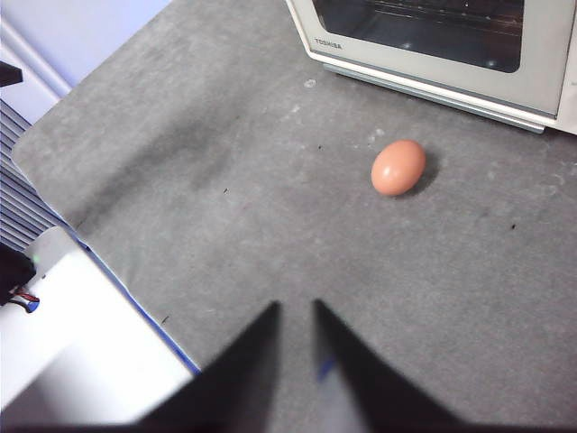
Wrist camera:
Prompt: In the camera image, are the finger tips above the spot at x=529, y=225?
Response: no

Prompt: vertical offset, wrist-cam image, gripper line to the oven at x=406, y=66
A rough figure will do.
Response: up 63 mm

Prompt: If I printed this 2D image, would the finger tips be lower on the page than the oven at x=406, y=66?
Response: yes

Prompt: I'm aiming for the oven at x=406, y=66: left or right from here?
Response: right

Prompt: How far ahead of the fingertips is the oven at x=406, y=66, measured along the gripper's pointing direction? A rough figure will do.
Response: roughly 331 mm

